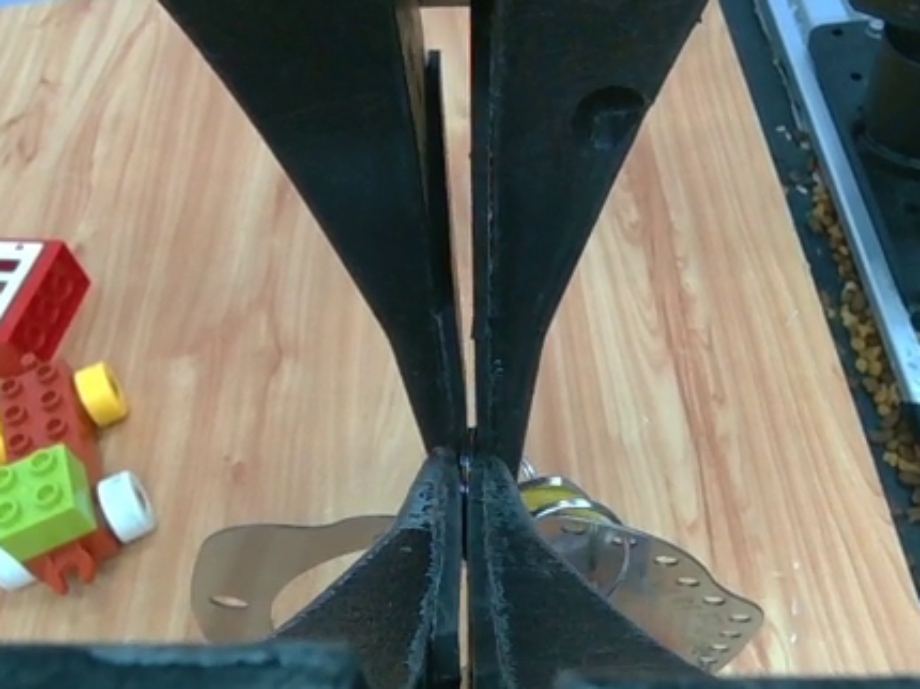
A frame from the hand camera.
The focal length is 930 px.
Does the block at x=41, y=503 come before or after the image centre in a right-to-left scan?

After

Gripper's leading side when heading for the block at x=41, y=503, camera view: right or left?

Left

